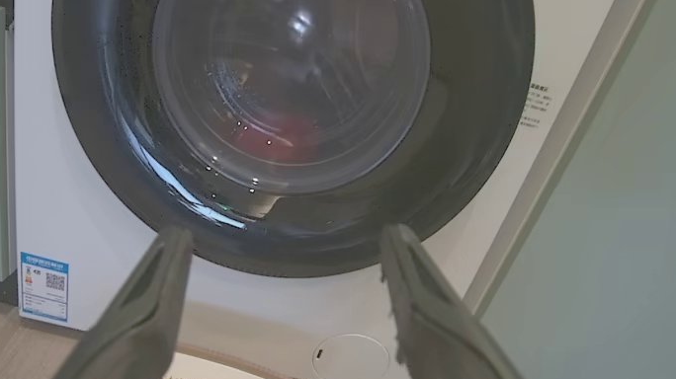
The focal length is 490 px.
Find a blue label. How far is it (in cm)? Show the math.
Position in the image: (45, 286)
Opposite edges: (18, 287), (68, 289)
Size in the image = sqrt((68 - 18)**2 + (289 - 287)**2) = 50 px
Real size ~ 7.5 cm
Depth = focal length * real size / size in the image = 490 * 7.5 / 50 = 73.5 cm
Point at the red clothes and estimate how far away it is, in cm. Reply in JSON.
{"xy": [288, 135], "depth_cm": 58.2}
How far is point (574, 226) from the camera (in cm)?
59.9
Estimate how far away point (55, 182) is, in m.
0.61
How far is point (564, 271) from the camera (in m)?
0.63
